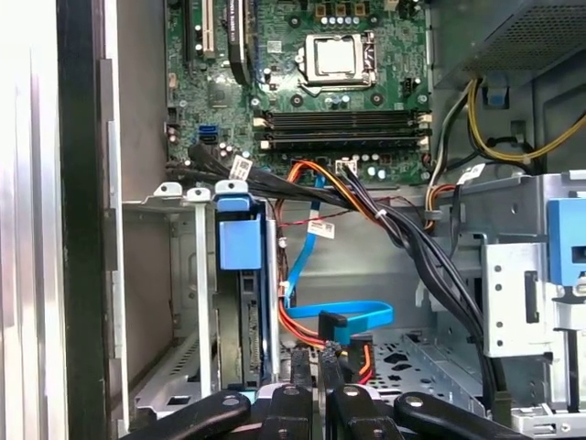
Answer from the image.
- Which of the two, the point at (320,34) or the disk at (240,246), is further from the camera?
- The point at (320,34) is further.
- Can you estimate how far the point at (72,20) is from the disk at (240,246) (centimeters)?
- Somewhere around 13.9 centimeters.
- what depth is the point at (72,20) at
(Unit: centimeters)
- 17.7 centimeters.
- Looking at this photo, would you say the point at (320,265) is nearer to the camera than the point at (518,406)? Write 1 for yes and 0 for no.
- 0
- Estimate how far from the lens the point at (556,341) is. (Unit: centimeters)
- 19.5 centimeters.
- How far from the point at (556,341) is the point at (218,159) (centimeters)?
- They're about 28.0 centimeters apart.
